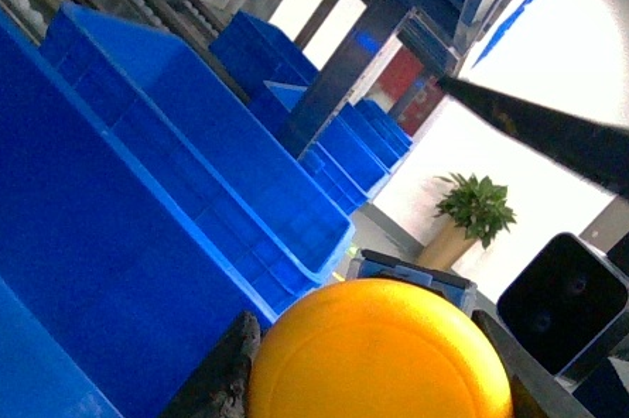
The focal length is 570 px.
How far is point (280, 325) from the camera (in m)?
0.084
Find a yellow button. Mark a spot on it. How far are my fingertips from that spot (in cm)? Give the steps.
Where the fingertips would meet: at (353, 324), depth ≈ 10.2 cm
Yellow button: at (380, 408), depth ≈ 7.8 cm
Ahead = object depth − fingertip depth = 7.8 − 10.2 = -2.4 cm
Right of the fingertips ≈ 0.2 cm
Down from the fingertips ≈ 0.7 cm
Straight-line distance = √(ahead² + right² + down²) = √((-2.4)² + 0.2² + 0.7²) = 2.5 cm
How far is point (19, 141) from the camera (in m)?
0.477
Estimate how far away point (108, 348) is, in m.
0.487
